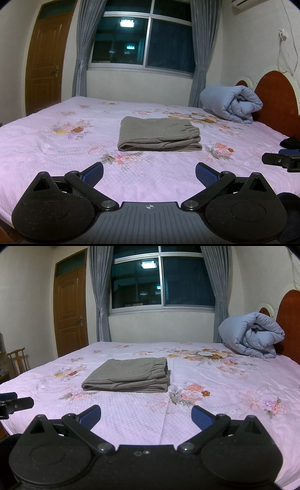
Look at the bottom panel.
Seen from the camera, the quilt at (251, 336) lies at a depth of 769 millimeters.
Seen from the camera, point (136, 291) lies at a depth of 1819 millimeters.
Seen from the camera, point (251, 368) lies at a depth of 599 millimeters.
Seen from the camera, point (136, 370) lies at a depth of 491 millimeters.
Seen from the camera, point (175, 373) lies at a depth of 574 millimeters.
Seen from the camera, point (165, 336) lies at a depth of 1890 millimeters.
